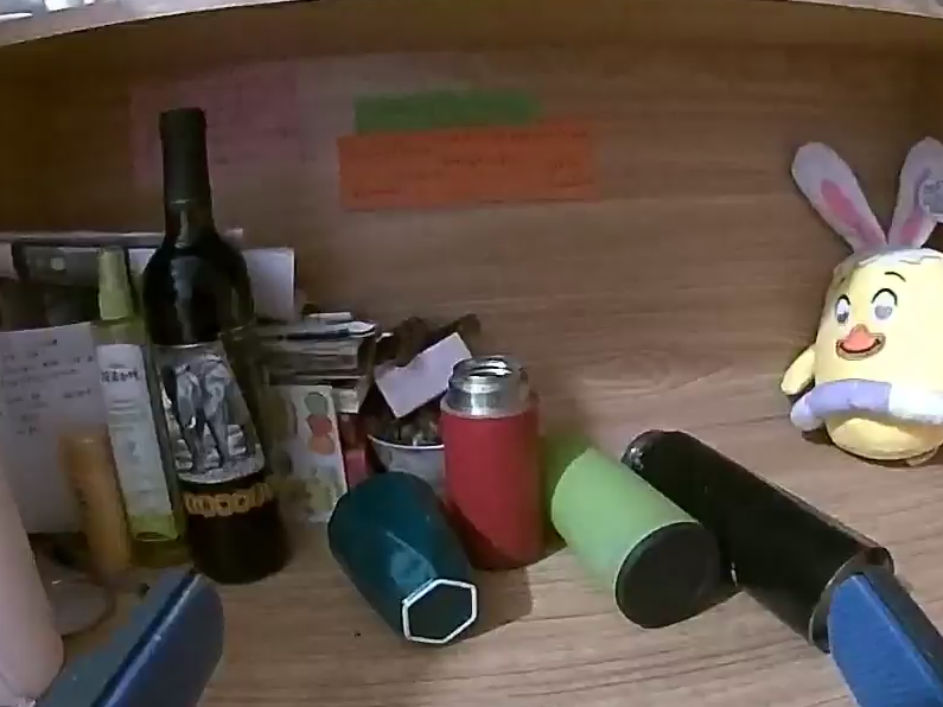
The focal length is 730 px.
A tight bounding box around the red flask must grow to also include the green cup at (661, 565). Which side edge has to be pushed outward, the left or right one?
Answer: Right.
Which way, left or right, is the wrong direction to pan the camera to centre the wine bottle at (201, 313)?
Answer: Right.
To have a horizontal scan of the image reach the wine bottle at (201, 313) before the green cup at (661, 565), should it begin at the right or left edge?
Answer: Left.
